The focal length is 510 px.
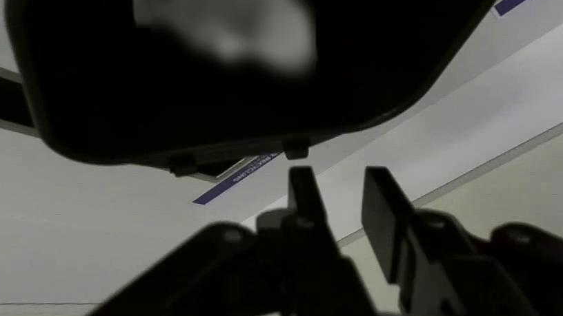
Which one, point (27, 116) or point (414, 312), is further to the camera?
point (27, 116)

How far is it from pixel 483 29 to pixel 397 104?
1.070ft

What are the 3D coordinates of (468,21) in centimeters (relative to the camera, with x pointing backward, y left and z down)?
(-24.5, -8.8, -6.5)

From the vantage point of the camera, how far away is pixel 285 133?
27.9 centimetres

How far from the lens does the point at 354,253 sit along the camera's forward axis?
708mm

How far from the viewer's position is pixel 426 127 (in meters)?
0.663

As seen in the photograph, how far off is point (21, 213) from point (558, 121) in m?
0.621

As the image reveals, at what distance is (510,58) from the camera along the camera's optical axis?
617mm

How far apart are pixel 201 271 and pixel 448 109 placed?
596mm

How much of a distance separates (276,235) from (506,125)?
0.555 m

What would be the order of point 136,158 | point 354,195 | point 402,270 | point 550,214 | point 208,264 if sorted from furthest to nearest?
point 354,195 → point 550,214 → point 136,158 → point 402,270 → point 208,264

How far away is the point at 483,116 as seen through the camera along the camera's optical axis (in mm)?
629

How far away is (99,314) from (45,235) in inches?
22.84

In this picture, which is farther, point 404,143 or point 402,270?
point 404,143

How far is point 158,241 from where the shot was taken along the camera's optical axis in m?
0.755

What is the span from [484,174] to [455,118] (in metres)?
0.076

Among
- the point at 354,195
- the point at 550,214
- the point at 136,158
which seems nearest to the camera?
the point at 136,158

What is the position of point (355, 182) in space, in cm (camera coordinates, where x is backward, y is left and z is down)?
(-70.8, -10.1, 3.4)

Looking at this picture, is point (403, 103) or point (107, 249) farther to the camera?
point (107, 249)

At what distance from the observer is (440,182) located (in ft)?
2.122

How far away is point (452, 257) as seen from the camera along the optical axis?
0.108 metres

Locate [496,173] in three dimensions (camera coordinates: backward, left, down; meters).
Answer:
(-0.626, -0.256, 0.018)

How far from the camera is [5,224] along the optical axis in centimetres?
57.1
